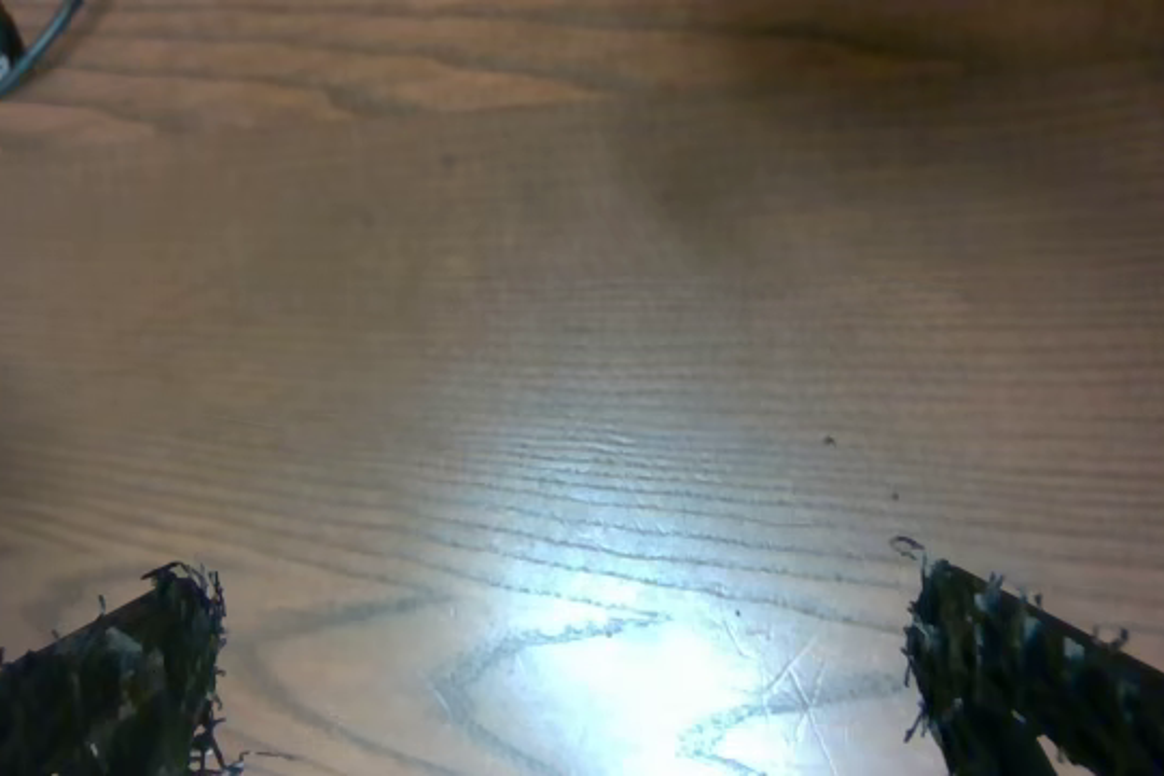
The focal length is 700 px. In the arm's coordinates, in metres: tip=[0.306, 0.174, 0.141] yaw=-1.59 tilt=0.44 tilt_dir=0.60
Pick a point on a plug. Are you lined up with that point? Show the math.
Plug: at (5, 50)
Going straight down, the gripper lands at: (667, 455)
Gap right in the picture ≈ -0.275 m
Gap up in the picture ≈ 0.159 m
Picture right, in the arm's axes = (cos(yaw), sin(yaw)) = (cos(-1.59), sin(-1.59)) = (-0.019, -1.000)
Picture up, in the arm's axes = (-sin(yaw), cos(yaw)) = (1.000, -0.019)
Move = gap right × picture right + gap up × picture up = -0.275 × (-0.019, -1.000) + 0.159 × (1.000, -0.019) = (0.164, 0.272) m
Goal = tip + move = (0.306, 0.174) + (0.164, 0.272) = (0.470, 0.446) m
Length of the move = √(0.164² + 0.272²) = 0.318 m
Lined up (within 0.02 m)? 0.318 ≥ 0.02, so no
